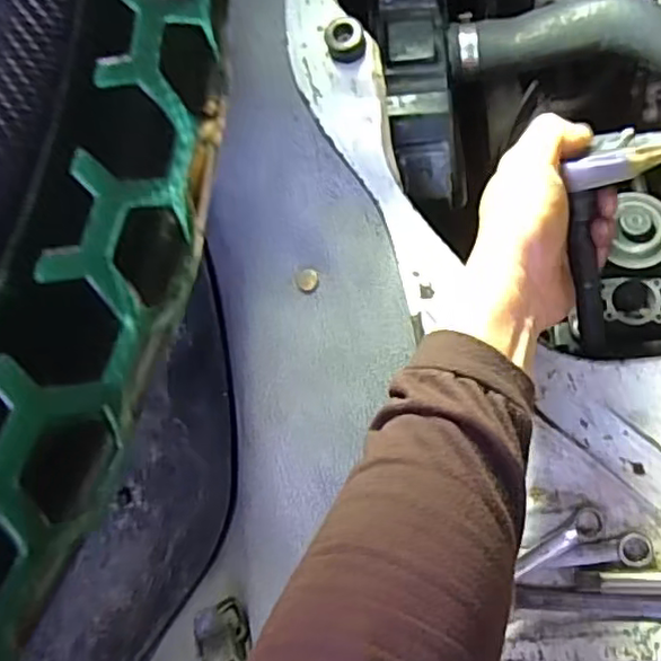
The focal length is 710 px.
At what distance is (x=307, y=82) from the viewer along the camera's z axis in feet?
1.571

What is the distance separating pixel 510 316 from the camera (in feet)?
1.213

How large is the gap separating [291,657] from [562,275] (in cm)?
24.5

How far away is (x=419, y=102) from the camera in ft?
1.787

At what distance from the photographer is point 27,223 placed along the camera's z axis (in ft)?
0.302

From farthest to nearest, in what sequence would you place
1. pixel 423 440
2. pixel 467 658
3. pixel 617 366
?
1. pixel 617 366
2. pixel 423 440
3. pixel 467 658

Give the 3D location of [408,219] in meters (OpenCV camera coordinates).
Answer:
(0.057, -0.078, 0.496)

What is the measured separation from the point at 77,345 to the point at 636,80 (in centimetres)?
58.6

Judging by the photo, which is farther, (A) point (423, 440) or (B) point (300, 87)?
(B) point (300, 87)

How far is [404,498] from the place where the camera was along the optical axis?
31.3cm

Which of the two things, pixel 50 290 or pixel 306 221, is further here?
pixel 306 221

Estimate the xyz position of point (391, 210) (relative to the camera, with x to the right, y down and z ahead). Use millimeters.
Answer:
(45, -83, 496)

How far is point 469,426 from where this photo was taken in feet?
1.085

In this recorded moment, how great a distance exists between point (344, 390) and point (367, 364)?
0.023m

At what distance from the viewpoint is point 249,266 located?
1.720 feet

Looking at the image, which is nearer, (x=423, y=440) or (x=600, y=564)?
(x=423, y=440)

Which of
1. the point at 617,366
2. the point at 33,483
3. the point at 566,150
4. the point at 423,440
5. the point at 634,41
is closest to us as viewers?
the point at 33,483

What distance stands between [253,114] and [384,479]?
0.281 meters

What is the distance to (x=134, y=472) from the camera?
0.711 meters

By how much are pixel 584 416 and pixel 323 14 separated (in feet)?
1.043

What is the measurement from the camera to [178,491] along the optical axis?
673 millimetres

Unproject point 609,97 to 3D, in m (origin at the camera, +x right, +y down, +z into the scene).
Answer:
(0.234, -0.196, 0.567)

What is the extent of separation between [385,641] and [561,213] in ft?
0.789
